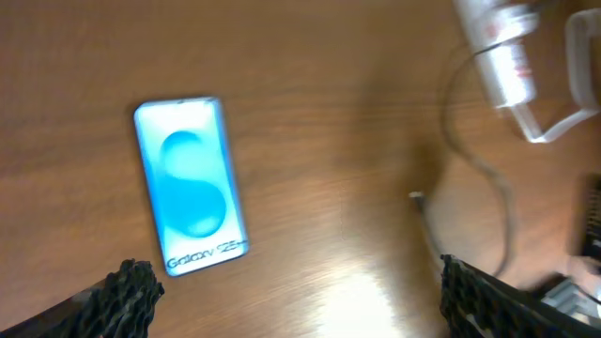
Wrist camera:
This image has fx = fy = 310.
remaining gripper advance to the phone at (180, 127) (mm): 208
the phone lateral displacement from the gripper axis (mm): 115 left
